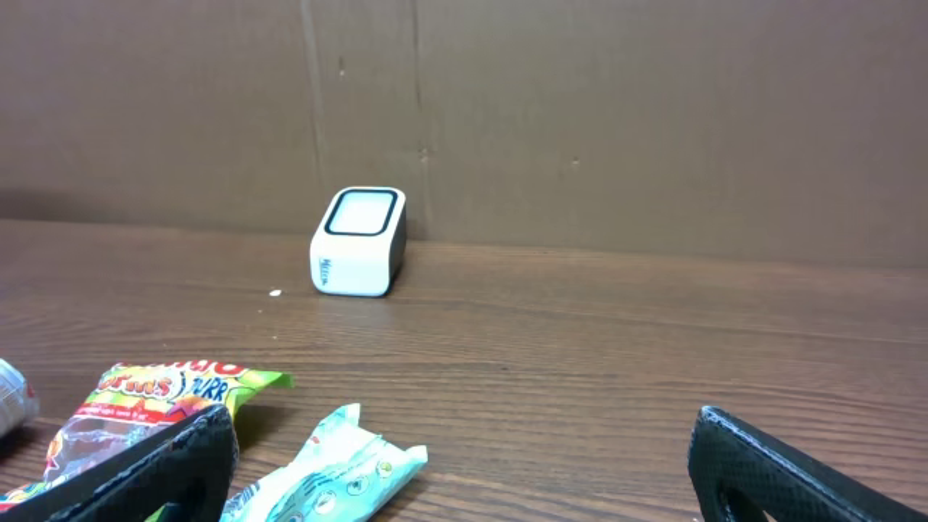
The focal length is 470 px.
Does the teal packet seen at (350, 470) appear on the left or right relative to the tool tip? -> left
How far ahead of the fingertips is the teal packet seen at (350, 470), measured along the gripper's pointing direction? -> 11.7 centimetres
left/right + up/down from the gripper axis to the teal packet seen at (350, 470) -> left: 6.2 centimetres; down: 14.5 centimetres
